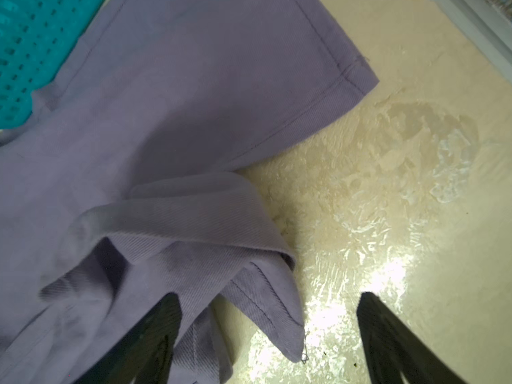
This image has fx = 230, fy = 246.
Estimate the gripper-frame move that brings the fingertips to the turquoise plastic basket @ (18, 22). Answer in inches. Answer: left 7.5 / up 4.4 / forward 5.4
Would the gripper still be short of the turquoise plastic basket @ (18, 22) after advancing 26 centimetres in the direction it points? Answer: No
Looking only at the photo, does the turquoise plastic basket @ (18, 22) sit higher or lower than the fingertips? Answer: Higher
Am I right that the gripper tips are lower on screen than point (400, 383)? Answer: No
